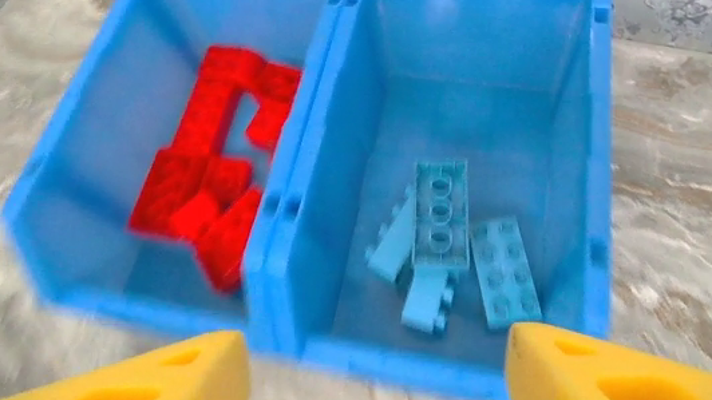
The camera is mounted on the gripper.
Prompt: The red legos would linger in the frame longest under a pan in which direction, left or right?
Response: left

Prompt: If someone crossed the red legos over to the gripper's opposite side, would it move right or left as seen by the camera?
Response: right

